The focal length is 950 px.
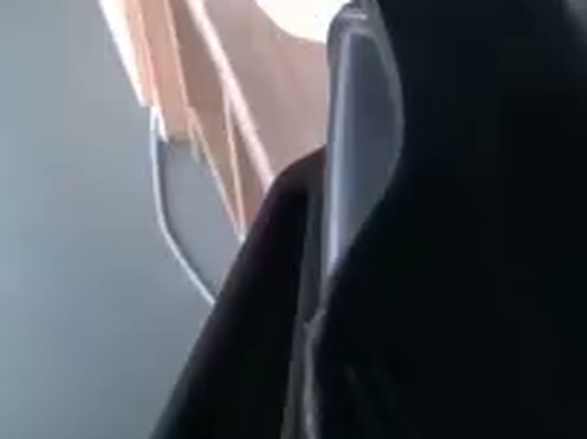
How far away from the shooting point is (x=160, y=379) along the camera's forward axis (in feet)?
4.065

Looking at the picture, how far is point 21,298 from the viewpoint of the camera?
1.300m

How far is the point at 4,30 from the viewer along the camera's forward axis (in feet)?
5.136

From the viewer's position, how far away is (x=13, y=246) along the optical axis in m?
1.346

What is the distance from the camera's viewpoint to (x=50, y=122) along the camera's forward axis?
1466 mm

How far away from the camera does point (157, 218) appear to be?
1.376 meters

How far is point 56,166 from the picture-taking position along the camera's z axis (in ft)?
4.669

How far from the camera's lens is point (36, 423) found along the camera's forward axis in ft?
3.940

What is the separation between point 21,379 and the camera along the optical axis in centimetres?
123.6
